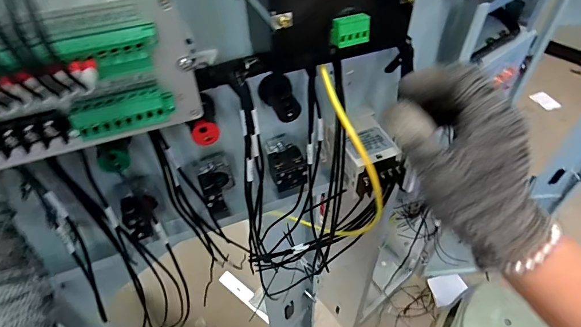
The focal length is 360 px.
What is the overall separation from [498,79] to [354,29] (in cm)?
80.9

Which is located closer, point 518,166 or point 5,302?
point 5,302

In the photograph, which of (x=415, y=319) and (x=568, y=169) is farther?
(x=415, y=319)

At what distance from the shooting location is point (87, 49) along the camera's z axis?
0.149 metres

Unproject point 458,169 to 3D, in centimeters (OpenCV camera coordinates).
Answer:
(10.0, 0.4, 21.3)

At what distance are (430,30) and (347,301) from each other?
164.5 centimetres

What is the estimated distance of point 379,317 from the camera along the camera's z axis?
1.785 metres

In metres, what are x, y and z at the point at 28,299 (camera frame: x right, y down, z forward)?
(-0.139, 0.072, 0.190)

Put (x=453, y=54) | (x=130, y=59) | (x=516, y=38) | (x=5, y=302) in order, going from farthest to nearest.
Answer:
(x=516, y=38), (x=453, y=54), (x=5, y=302), (x=130, y=59)

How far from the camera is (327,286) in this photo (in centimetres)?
175.7

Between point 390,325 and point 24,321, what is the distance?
184.9cm

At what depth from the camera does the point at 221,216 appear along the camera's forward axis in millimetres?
370

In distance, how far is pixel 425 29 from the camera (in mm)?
328

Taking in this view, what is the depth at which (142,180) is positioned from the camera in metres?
0.311

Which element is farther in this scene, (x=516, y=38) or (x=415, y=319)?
(x=415, y=319)

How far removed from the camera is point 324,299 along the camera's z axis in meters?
1.752

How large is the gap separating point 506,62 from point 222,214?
84.0cm

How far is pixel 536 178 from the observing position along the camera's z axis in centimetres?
138.9

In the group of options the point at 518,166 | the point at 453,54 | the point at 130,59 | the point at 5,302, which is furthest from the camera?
the point at 453,54

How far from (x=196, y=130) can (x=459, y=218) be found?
0.187m

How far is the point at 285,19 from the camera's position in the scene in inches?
8.15

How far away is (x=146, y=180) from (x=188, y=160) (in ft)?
0.131

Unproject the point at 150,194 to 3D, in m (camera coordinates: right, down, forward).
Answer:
(-0.123, 0.028, 0.314)
